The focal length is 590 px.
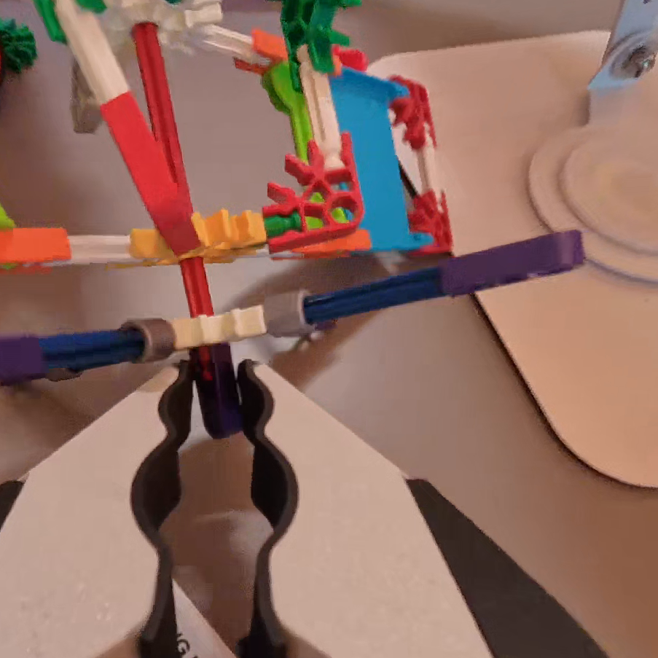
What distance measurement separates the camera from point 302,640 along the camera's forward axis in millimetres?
65

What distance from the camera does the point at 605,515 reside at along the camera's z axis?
0.659ft

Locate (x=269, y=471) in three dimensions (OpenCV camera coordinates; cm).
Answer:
(-1.2, 2.6, 10.1)

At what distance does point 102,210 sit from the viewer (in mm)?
228

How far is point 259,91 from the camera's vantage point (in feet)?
0.949

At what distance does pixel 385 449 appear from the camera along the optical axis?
196 millimetres

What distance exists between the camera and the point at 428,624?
0.231ft

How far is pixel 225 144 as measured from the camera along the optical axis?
0.264 metres

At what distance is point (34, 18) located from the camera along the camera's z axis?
0.947 feet

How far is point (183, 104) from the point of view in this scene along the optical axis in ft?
0.898
